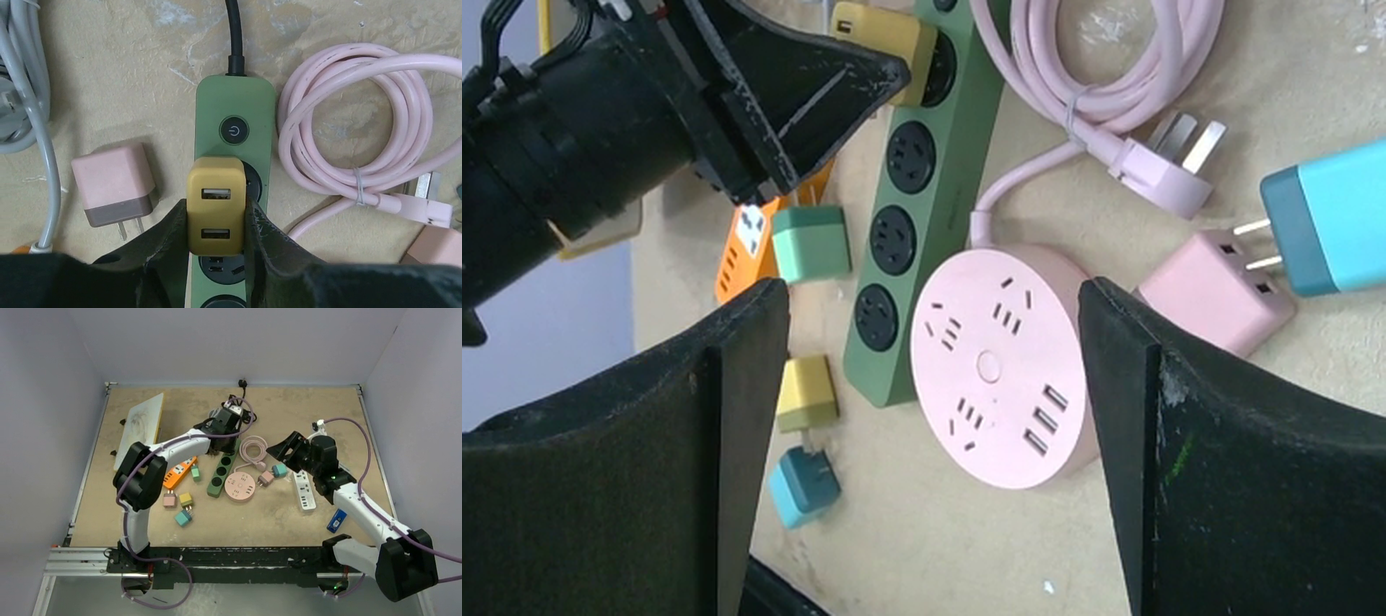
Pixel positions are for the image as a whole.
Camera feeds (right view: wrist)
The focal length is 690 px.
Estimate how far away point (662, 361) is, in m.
0.097
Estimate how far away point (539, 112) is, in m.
0.227
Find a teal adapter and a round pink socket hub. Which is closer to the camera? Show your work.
Teal adapter: pixel (1366, 212), depth ≈ 19.8 cm
Round pink socket hub: pixel (998, 357), depth ≈ 30.7 cm
Compare the depths: 19.8 < 30.7
Closer to the camera: teal adapter
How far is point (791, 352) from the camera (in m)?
0.498
